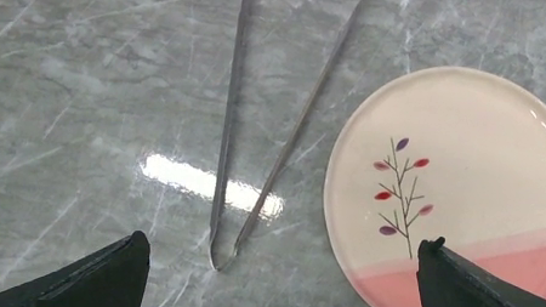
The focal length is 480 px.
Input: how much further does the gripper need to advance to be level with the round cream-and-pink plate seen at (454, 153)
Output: 17.9 centimetres in the pointing direction.
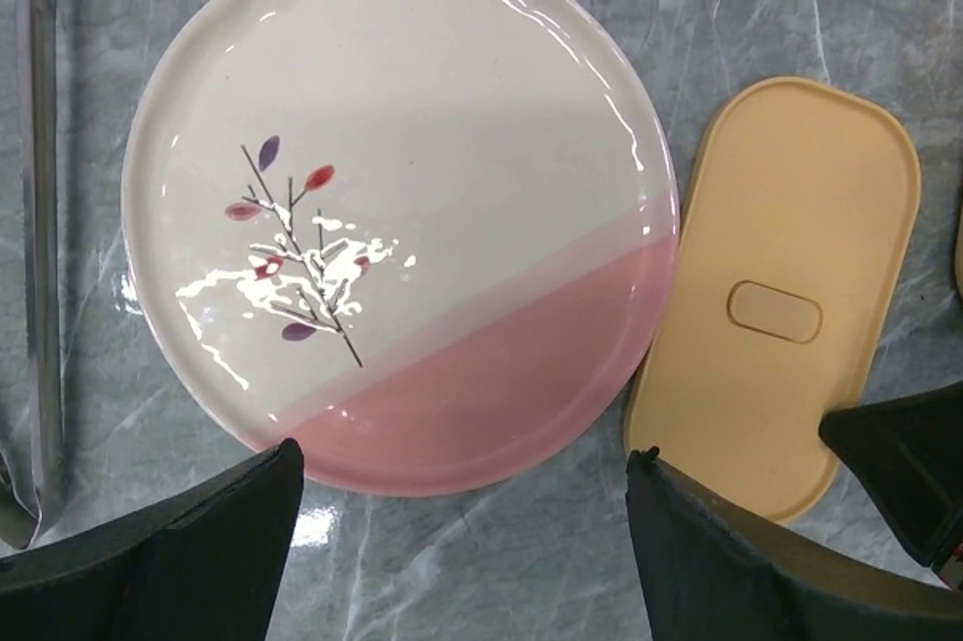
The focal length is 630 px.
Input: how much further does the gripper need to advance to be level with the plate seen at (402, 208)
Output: 12.7 centimetres in the pointing direction.
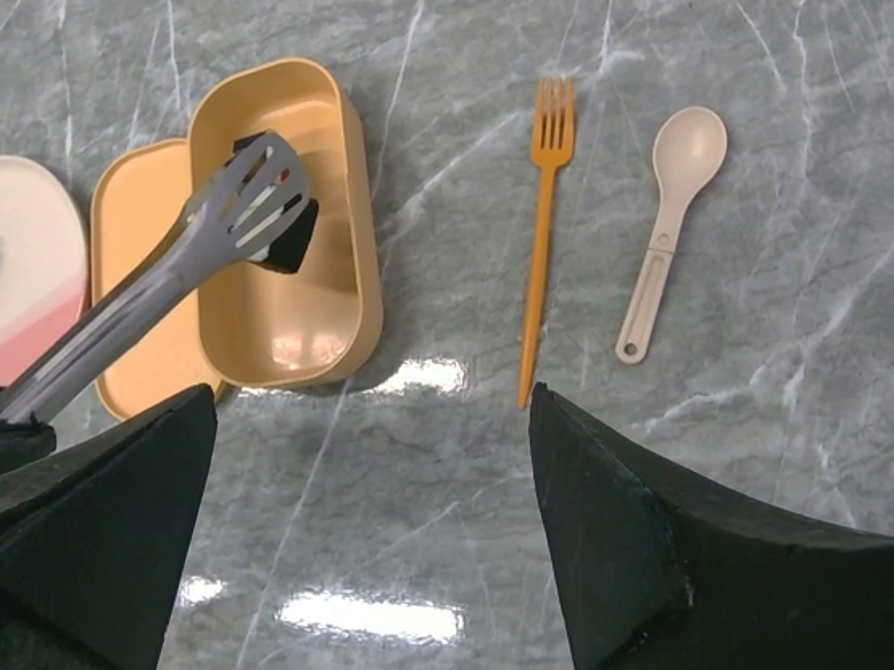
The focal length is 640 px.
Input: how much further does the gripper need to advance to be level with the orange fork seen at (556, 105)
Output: 23.6 centimetres in the pointing direction.
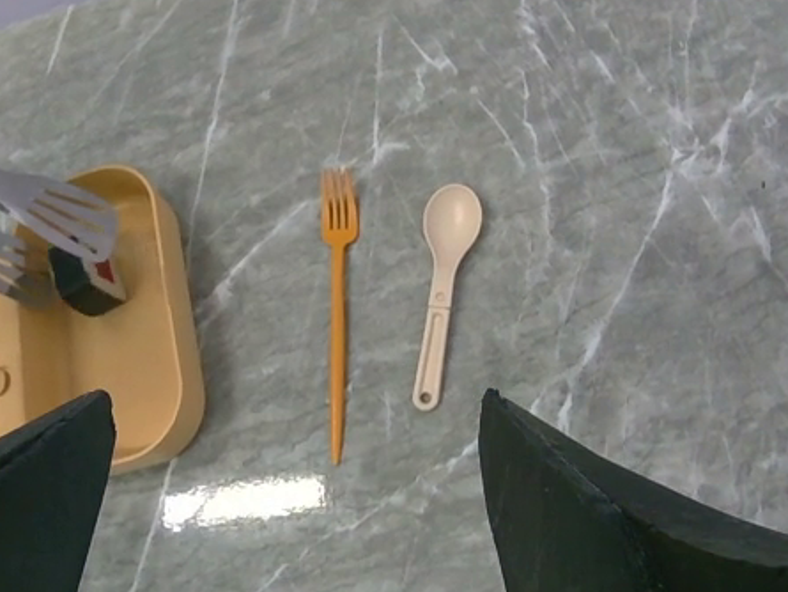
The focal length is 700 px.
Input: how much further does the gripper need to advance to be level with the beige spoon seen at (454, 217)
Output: 22.9 centimetres in the pointing direction.
